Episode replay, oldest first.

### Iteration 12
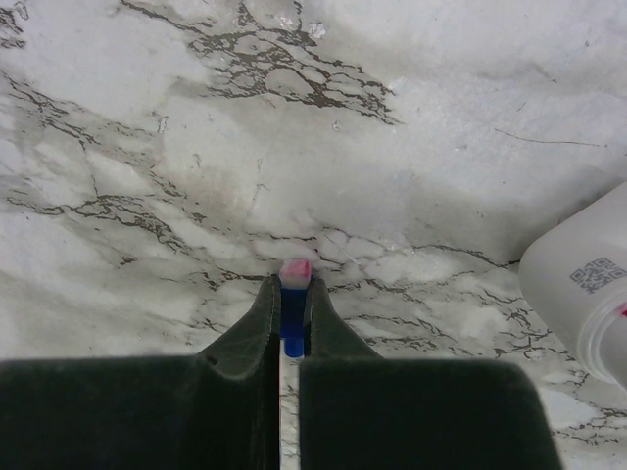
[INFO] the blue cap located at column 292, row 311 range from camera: 14.1cm

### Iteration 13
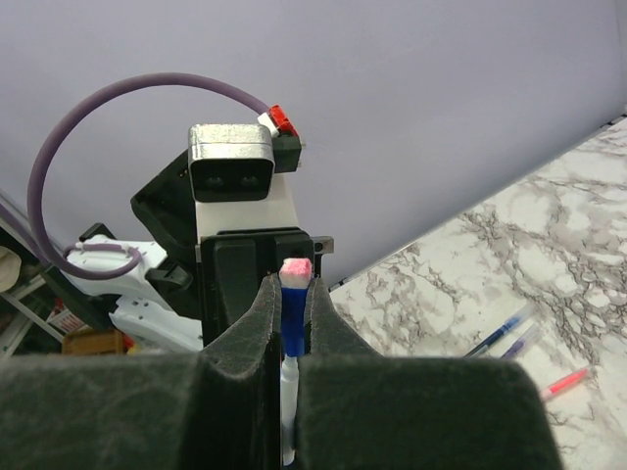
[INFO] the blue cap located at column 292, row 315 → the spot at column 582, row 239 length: 57.5cm
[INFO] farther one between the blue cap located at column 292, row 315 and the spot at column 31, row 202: The spot at column 31, row 202
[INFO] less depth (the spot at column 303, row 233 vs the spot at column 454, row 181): The spot at column 303, row 233
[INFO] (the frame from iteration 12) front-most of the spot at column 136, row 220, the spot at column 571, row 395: The spot at column 136, row 220
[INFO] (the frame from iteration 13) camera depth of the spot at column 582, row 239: 54.7cm
